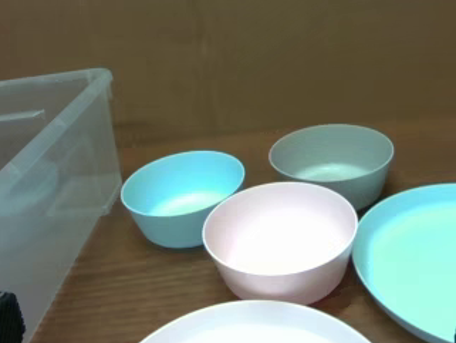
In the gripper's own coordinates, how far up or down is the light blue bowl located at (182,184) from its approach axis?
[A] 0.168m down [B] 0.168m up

A

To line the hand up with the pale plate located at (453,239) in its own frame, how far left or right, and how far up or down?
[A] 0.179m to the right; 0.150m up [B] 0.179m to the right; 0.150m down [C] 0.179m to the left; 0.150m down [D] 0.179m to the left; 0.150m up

B

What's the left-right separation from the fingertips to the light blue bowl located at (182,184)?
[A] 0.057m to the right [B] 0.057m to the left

B

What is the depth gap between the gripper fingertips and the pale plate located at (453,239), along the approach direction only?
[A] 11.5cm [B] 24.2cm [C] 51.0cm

B

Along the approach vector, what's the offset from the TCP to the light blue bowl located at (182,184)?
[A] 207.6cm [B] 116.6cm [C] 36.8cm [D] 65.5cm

C

